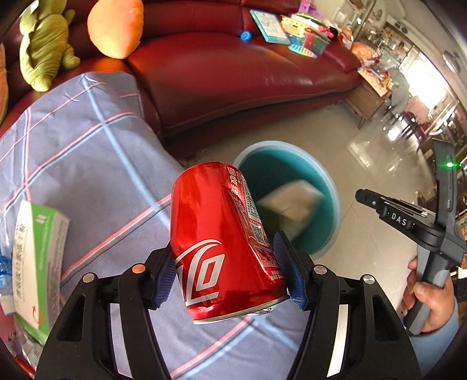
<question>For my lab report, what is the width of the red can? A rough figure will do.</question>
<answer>about 5 centimetres</answer>
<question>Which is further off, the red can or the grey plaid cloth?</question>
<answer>the grey plaid cloth</answer>
